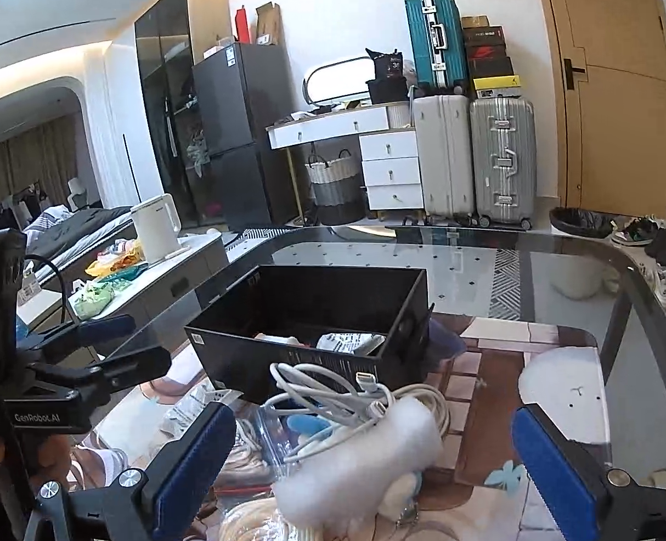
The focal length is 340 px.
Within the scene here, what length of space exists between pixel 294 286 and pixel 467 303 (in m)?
0.201

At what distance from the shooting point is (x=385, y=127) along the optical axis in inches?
71.52

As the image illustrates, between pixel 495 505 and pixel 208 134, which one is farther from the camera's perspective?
pixel 208 134

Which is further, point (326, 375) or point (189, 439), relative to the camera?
point (326, 375)

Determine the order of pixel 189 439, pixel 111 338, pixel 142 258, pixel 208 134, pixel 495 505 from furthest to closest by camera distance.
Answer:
pixel 208 134 → pixel 142 258 → pixel 111 338 → pixel 495 505 → pixel 189 439

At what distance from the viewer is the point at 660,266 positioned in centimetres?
100.6

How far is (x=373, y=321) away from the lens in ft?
1.044

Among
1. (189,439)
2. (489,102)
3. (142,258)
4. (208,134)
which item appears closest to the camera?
(189,439)

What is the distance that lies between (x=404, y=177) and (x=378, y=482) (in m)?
1.930

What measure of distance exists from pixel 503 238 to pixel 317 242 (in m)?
0.340

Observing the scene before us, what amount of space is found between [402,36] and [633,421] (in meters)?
2.417

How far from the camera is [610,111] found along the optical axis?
1.442m

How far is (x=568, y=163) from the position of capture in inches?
69.41

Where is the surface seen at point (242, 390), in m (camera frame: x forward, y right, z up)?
(0.269, -0.080, -0.101)

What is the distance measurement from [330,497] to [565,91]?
2.414 metres

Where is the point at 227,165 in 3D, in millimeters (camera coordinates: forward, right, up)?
(2424, -820, 813)

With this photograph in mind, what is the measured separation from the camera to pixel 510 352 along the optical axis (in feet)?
0.863

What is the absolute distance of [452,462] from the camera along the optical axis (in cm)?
18.3

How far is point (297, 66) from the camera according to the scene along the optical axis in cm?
229.2

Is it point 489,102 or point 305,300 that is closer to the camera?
point 305,300

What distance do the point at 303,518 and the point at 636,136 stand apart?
2575mm

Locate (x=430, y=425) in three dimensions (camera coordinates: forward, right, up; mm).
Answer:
(148, 47, -76)

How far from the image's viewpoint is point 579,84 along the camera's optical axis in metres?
1.484
